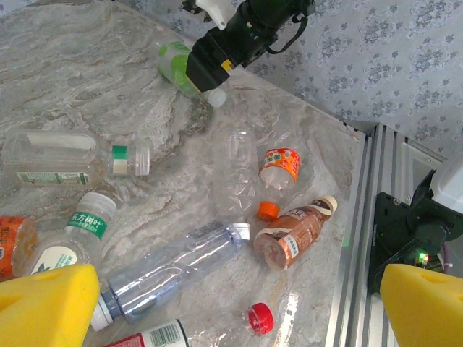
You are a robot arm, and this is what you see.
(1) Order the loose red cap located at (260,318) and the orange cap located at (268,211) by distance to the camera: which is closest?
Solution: the loose red cap
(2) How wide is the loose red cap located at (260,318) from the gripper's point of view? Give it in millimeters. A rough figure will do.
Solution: 26 millimeters
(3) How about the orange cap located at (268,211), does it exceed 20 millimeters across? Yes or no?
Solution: yes
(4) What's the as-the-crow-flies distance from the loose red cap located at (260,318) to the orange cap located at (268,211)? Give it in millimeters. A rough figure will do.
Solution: 145 millimeters
